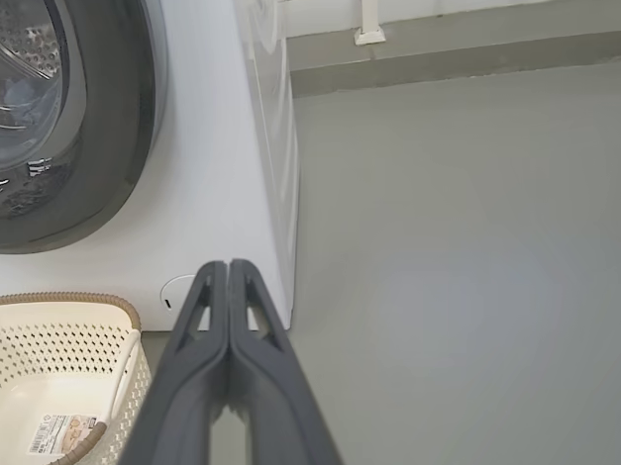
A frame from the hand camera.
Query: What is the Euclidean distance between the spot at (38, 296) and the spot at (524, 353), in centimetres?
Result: 55.5
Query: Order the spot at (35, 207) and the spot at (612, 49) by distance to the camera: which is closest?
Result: spot at (35, 207)
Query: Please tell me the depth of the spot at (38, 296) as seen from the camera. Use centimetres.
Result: 53.5
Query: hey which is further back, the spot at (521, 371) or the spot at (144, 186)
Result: spot at (521, 371)
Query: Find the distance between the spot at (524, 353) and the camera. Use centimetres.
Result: 58.9
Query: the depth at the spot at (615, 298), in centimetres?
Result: 63.6
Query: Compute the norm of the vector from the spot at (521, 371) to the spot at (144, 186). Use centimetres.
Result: 44.1
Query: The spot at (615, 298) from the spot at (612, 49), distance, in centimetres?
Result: 67.4
